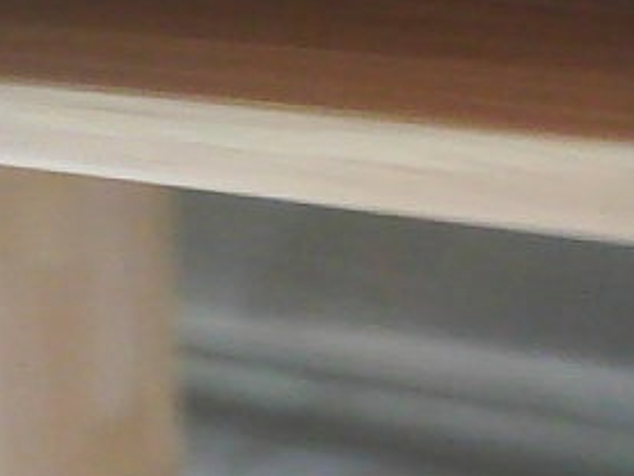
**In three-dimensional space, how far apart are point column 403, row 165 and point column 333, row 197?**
0.7 inches.

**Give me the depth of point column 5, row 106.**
9.3 inches.

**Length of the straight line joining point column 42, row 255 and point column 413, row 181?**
13.2 inches.

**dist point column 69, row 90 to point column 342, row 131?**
2.3 inches.

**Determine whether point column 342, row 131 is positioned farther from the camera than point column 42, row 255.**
No.

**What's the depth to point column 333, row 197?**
8.6 inches.

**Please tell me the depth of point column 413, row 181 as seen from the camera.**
8.3 inches.

